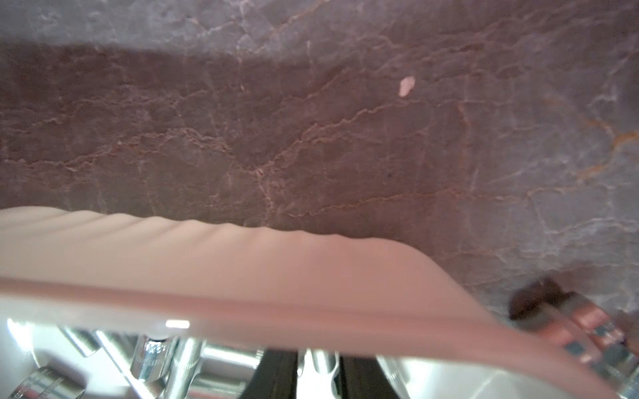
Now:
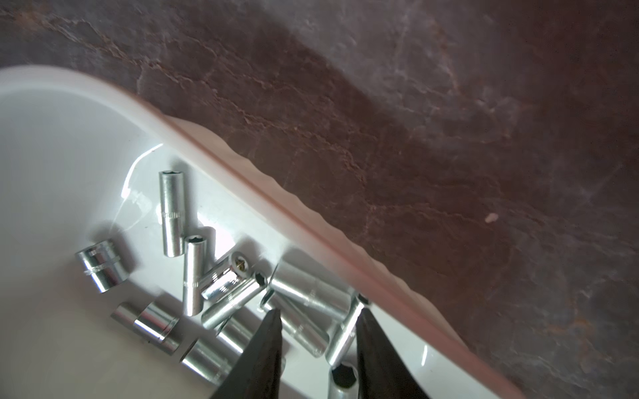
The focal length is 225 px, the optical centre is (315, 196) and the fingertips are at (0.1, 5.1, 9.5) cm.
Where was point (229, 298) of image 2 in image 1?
[175, 363]
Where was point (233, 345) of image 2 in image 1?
out of view
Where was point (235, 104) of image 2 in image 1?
[49, 160]
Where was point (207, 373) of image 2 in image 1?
out of view
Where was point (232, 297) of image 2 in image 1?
[174, 363]
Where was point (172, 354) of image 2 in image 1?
out of view
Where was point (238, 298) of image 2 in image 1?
[184, 358]
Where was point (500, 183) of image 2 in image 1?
[387, 34]
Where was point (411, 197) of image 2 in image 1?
[291, 129]
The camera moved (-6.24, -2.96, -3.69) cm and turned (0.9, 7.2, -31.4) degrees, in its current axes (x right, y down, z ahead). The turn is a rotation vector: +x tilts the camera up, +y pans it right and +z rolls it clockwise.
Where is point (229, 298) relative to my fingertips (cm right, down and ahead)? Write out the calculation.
Same point in image 1: (175, 363)
Lens distortion: small
Corrected for the turn = (175, 363) rotated by (-0.9, -7.2, 31.4) degrees = (52, 270)
Shift in x = 52 - 229 = -177 px
Pixels from centre = 52 - 315 = -263 px
Depth = (focal length * move right - pixels from centre * move ahead) / shift = (225 * (-6.24) - (-263) * (-3.69)) / (-177) = (-1404 - 970.47) / (-177) = -2374.47 / (-177) = 13.4 cm
Right of the camera ~ -5.1 cm
Down from the camera ~ 5.7 cm
Offset = (right, down, depth) - fingertips = (-5.1, 5.7, 13.4) - (0.1, 5.1, 9.5) = (-5.2, 0.6, 3.9) cm
Would closing now pinch that exact spot? no
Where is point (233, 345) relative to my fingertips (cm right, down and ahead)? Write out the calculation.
Same point in image 1: out of view, so can't triangulate
Depth ~ 14.4 cm
Right of the camera ~ -5.3 cm
Down from the camera ~ 8.9 cm
Offset = (right, down, depth) - fingertips = (-5.3, 8.9, 14.4) - (0.1, 5.1, 9.5) = (-5.4, 3.8, 4.9) cm
Would closing now pinch that exact spot? no
